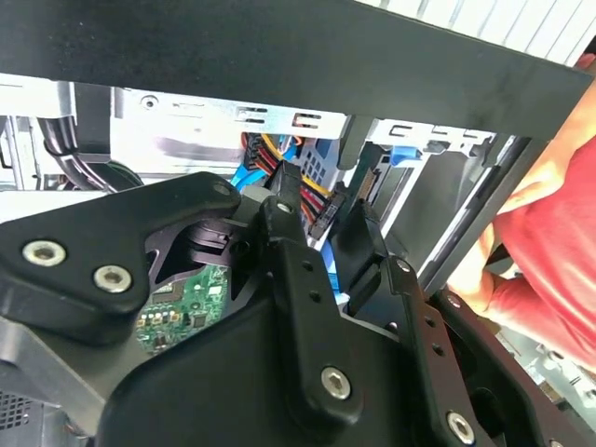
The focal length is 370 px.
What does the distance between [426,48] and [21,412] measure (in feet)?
1.052

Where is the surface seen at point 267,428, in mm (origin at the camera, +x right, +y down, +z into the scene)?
(-5, 35, 62)

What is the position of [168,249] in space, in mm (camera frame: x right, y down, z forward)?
(-35, 8, 99)

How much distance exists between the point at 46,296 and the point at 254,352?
1.52 inches

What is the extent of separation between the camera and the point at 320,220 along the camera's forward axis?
15.6 cm

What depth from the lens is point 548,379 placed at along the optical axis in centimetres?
212.5

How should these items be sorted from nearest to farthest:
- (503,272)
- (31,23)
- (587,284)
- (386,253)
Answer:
(31,23) < (386,253) < (587,284) < (503,272)

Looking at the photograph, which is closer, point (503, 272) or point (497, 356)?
point (497, 356)

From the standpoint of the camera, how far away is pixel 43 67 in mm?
92

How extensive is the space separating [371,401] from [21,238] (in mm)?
74

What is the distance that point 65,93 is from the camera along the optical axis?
10.3 centimetres

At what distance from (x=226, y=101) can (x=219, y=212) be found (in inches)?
1.53

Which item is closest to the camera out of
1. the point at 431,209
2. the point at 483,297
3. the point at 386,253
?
the point at 386,253

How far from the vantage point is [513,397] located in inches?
3.57

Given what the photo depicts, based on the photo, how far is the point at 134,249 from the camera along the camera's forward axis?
0.078m

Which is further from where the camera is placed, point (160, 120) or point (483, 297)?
point (483, 297)

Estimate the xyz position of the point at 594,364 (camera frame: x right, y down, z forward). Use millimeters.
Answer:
(509, 246, 624)

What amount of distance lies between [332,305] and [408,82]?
97 millimetres

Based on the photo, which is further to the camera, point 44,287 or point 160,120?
point 160,120

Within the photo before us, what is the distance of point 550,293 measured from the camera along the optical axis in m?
0.658

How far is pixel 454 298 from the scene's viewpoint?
121 mm

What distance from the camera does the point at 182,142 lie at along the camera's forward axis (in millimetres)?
309
